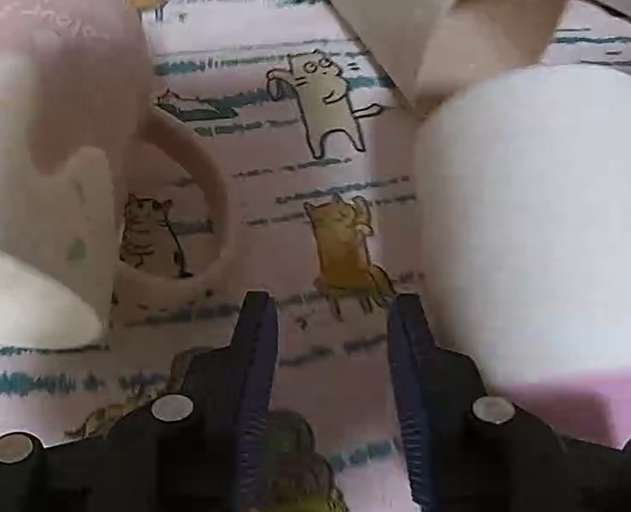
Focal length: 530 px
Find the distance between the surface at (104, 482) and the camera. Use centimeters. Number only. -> 6.7
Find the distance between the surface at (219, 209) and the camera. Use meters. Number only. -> 0.168
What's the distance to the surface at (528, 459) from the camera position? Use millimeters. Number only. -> 71
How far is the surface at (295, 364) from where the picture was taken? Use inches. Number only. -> 6.1
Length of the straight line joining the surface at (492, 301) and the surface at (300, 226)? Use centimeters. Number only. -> 8.0
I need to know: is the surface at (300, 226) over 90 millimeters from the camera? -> Yes.
